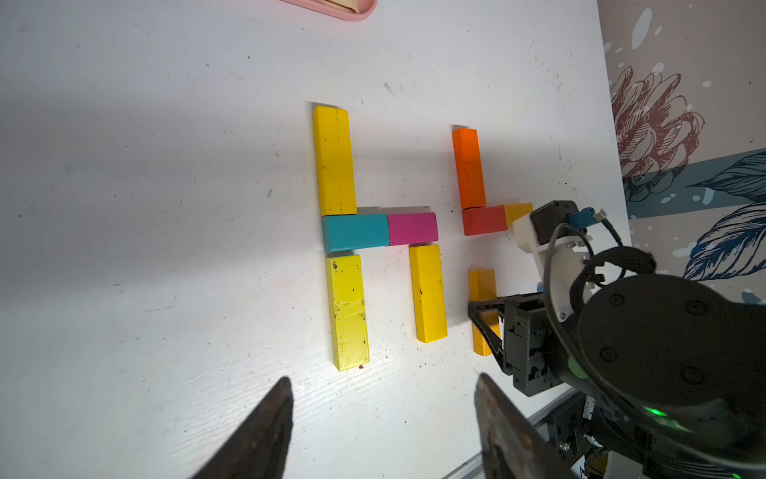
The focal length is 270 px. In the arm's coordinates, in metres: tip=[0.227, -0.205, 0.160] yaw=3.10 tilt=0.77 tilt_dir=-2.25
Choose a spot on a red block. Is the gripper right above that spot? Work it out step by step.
Red block: pixel (483, 220)
Going straight down, the gripper lands at: (293, 321)
Error right in the picture ≈ 0.208 m
Error up in the picture ≈ 0.093 m
Picture right, in the arm's axes = (cos(yaw), sin(yaw)) = (cos(3.10), sin(3.10)) = (-0.999, 0.042)
Picture up, in the arm's axes = (-sin(yaw), cos(yaw)) = (-0.042, -0.999)
Move = error right × picture right + error up × picture up = 0.208 × (-0.999, 0.042) + 0.093 × (-0.042, -0.999) = (-0.212, -0.084) m
Goal = tip + move = (0.227, -0.205) + (-0.212, -0.084) = (0.015, -0.289) m
Distance to move = √((-0.212)² + (-0.084)²) = 0.228 m
Lined up (within 0.02 m)? 0.228 ≥ 0.02, so no
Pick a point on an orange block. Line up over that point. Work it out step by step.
Orange block: pixel (468, 168)
Going straight down, the gripper lands at: (293, 321)
Error right in the picture ≈ 0.187 m
Error up in the picture ≈ 0.149 m
Picture right, in the arm's axes = (cos(yaw), sin(yaw)) = (cos(3.10), sin(3.10)) = (-0.999, 0.042)
Picture up, in the arm's axes = (-sin(yaw), cos(yaw)) = (-0.042, -0.999)
Move = error right × picture right + error up × picture up = 0.187 × (-0.999, 0.042) + 0.149 × (-0.042, -0.999) = (-0.193, -0.141) m
Goal = tip + move = (0.227, -0.205) + (-0.193, -0.141) = (0.034, -0.346) m
Distance to move = √((-0.193)² + (-0.141)²) = 0.239 m
Already lined up (within 0.02 m)? 0.239 ≥ 0.02, so no
